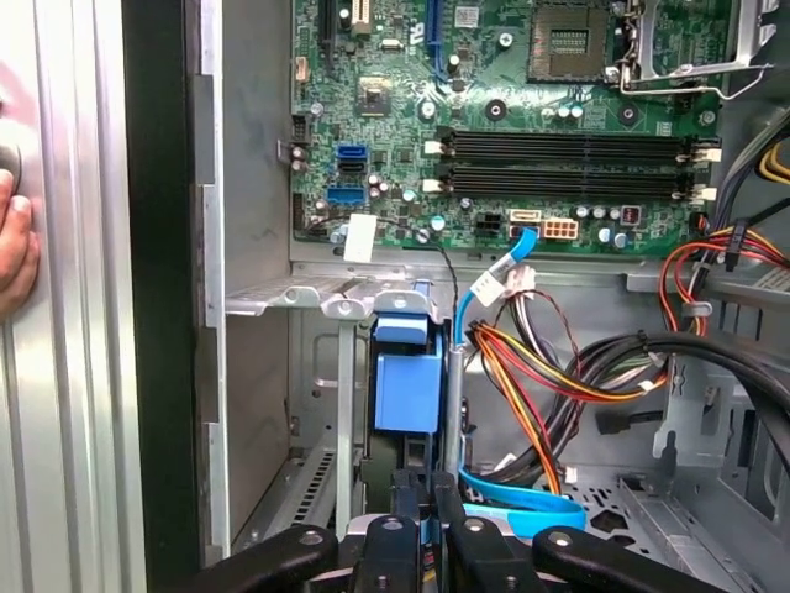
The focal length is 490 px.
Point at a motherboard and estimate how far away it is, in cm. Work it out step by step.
Location: (470, 122)
Edges: (293, 118), (715, 130)
Apparent size = √((715 - 293)² + (130 - 118)²) = 422 px
Real size ≈ 24.1 cm
Distance = focal length × real size / apparent size = 490 × 24.1 / 422 = 28.0 cm
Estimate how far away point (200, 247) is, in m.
0.150
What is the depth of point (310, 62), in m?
0.284
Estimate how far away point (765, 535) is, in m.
0.223
